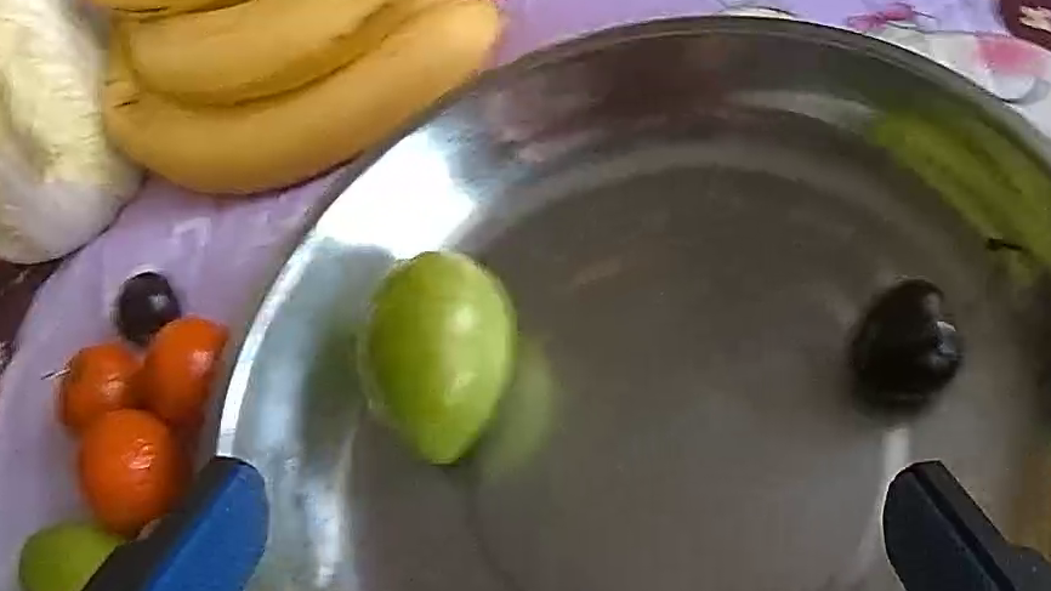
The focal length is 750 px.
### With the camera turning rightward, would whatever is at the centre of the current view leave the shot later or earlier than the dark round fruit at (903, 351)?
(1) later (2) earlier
2

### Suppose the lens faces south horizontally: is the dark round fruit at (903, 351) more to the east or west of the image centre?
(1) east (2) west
2

